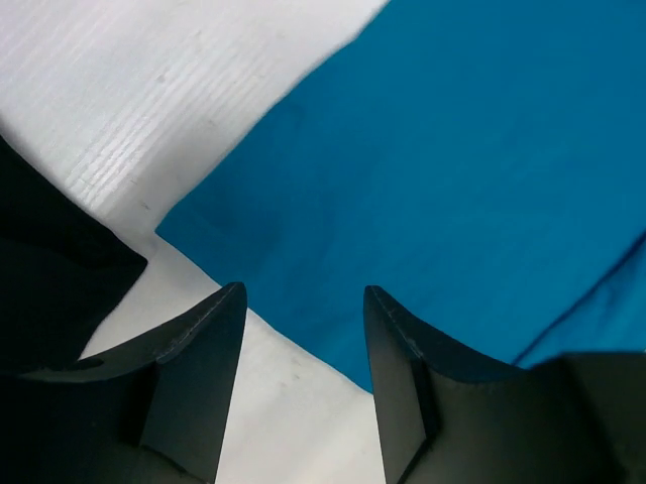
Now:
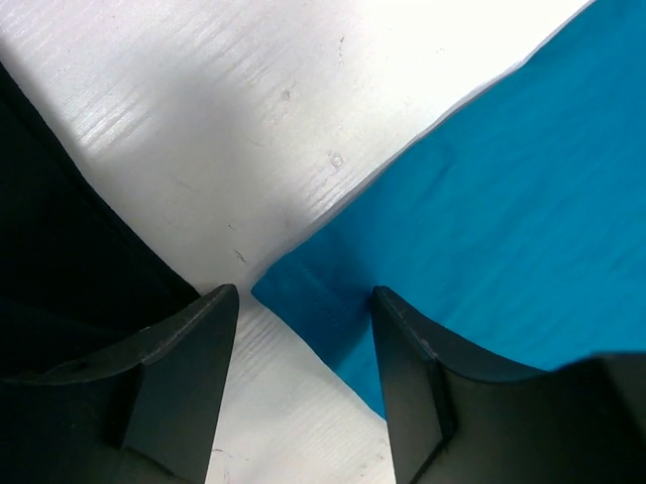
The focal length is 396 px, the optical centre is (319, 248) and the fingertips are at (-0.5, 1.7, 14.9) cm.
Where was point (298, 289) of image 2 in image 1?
[193, 227]
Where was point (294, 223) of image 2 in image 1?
[183, 176]
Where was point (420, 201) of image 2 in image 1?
[283, 151]
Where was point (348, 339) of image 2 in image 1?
[243, 269]
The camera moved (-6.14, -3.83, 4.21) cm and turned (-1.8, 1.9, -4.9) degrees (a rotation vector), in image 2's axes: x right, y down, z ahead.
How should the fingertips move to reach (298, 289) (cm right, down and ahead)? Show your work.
Match in image 1: (193, 227)
Lens distortion: small
Corrected for the turn = (193, 227) rotated by (1.8, -1.9, 4.9) degrees = (181, 203)
Disparity in x = 181 − 298 = -117 px
Pixels from centre = 181 − 319 = -138 px
Depth = (focal length × move right − pixels from centre × move ahead) ÷ disparity = (396 × (-6.14) − (-138) × 4.21) ÷ (-117) = (-2431.44 − (-580.98)) ÷ (-117) = -1850.46 ÷ (-117) = 15.8 cm
Right of the camera = (x − centre x) × depth ÷ focal length = (298 − 319) × 15.8 ÷ 396 = -0.8 cm
Down from the camera = (y − centre y) × depth ÷ focal length = (289 − 248) × 15.8 ÷ 396 = 1.6 cm
Offset = (right, down, depth) − fingertips = (-0.8, 1.6, 15.8) − (-0.5, 1.7, 14.9) = (-0.3, -0.1, 0.9) cm
Would closing now pinch that exact spot? maybe
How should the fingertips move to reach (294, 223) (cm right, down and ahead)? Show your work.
Match in image 1: (183, 176)
Lens distortion: small
Corrected for the turn = (183, 176) rotated by (1.8, -1.9, 4.9) degrees = (175, 150)
Disparity in x = 175 − 294 = -119 px
Pixels from centre = 175 − 319 = -144 px
Depth = (focal length × move right − pixels from centre × move ahead) ÷ disparity = (396 × (-6.14) − (-144) × 4.21) ÷ (-119) = (-2431.44 − (-606.24)) ÷ (-119) = -1825.2 ÷ (-119) = 15.3 cm
Right of the camera = (x − centre x) × depth ÷ focal length = (294 − 319) × 15.3 ÷ 396 = -1.0 cm
Down from the camera = (y − centre y) × depth ÷ focal length = (223 − 248) × 15.3 ÷ 396 = -1.0 cm
Offset = (right, down, depth) − fingertips = (-1.0, -1.0, 15.3) − (-0.5, 1.7, 14.9) = (-0.5, -2.7, 0.4) cm
Would closing now pinch that exact spot? no
